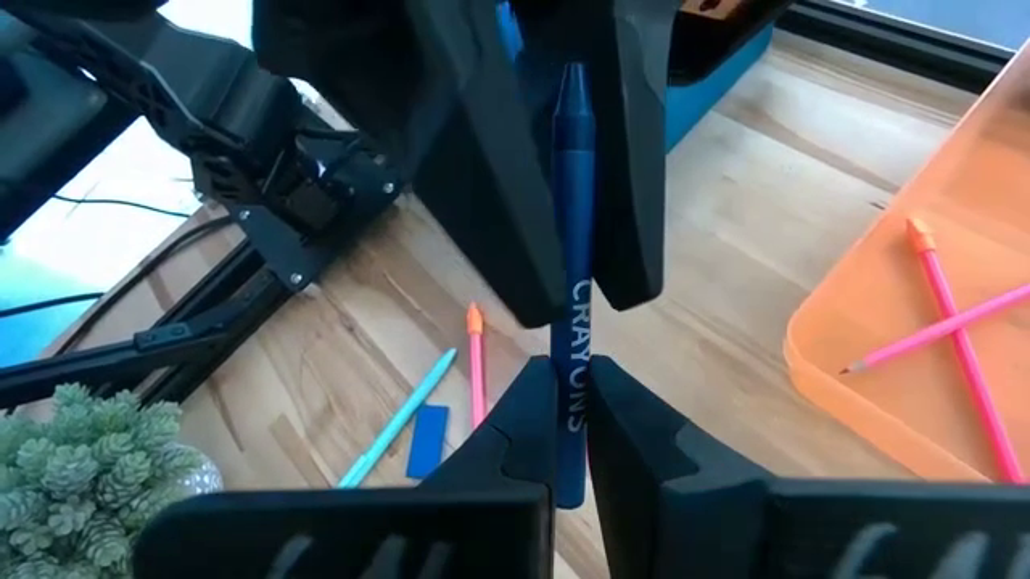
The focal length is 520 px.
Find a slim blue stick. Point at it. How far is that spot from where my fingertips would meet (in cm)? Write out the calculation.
Where the fingertips would meet: pixel (576, 379), depth: about 10.9 cm
Slim blue stick: pixel (573, 129), depth: about 9.1 cm
Forward = object depth - fingertip depth = 9.1 - 10.9 = -1.8 cm
Right of the fingertips: about -0.2 cm
Down from the fingertips: about -4.7 cm
Straight-line distance = sqrt(forward^2 + right^2 + down^2) = sqrt((-1.8)^2 + (-0.2)^2 + (-4.7)^2) = 5.0 cm
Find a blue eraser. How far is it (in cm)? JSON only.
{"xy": [430, 418], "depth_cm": 36.4}
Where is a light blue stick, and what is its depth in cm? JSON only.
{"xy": [366, 460], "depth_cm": 36.1}
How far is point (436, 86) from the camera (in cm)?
7.8
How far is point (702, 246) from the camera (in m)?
0.364
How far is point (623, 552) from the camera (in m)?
0.075
